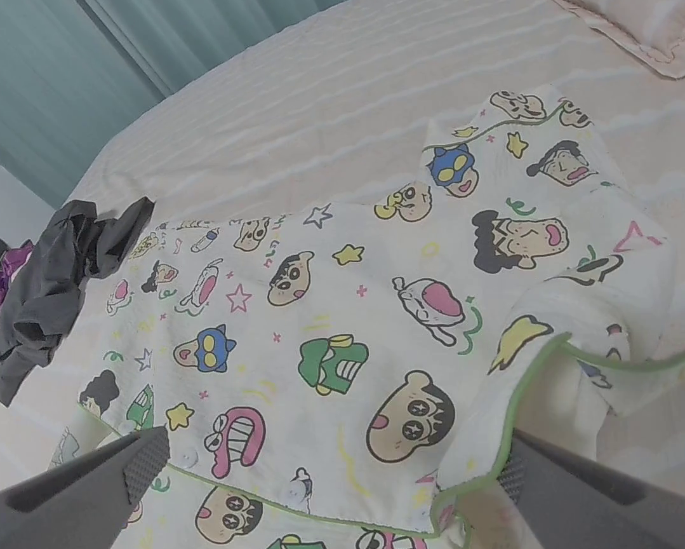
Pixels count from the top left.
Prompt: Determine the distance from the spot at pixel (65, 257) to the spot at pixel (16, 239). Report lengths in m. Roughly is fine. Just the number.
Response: 2.24

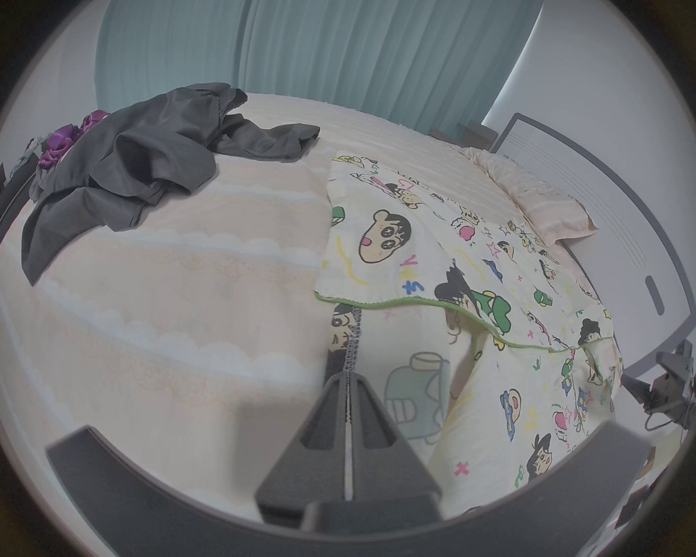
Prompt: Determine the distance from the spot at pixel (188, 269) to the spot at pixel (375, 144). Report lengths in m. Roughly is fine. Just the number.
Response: 0.44

